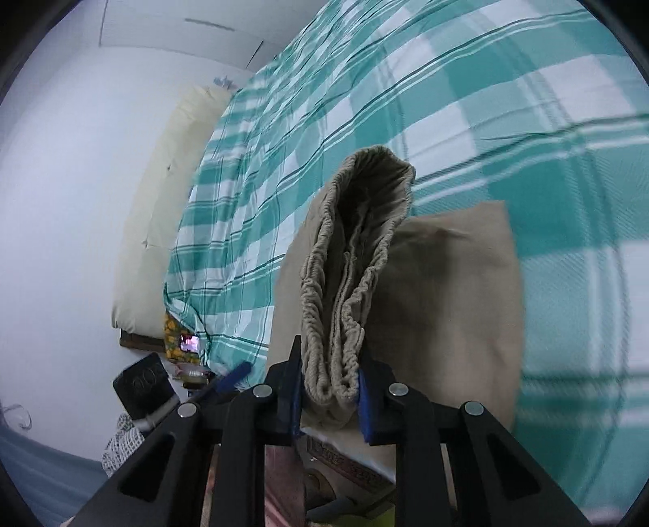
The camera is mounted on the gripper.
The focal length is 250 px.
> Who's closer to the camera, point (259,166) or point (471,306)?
point (471,306)
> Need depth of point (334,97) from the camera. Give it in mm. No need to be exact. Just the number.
386
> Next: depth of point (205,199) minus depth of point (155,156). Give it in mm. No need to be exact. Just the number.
-164
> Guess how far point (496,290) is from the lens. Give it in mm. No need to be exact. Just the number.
143
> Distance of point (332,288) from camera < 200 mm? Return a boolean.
True
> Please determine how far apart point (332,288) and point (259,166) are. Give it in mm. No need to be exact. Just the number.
699
